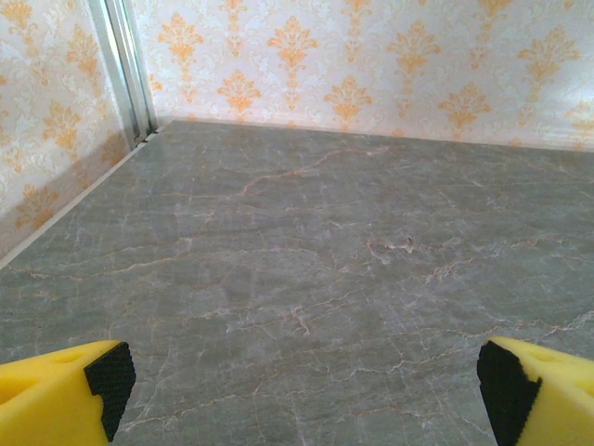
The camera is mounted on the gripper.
<question>Estimate the depth separation of point <55, 79> relative to point <543, 402>.</question>
<answer>31.5 cm</answer>
<question>What depth would a depth sensor at the camera report for point <345, 406>?</question>
<answer>18.9 cm</answer>
<question>Find the real distance, not the image one, between point <403, 179> and point <55, 79>.</question>
<answer>38.0 cm</answer>
<question>Compute the depth of point <282, 272> in camera coordinates.</question>
<answer>26.7 cm</answer>
<question>Which is closer to the camera if you compare point <72, 124> and point <263, 260>?</question>
<answer>Point <263, 260></answer>
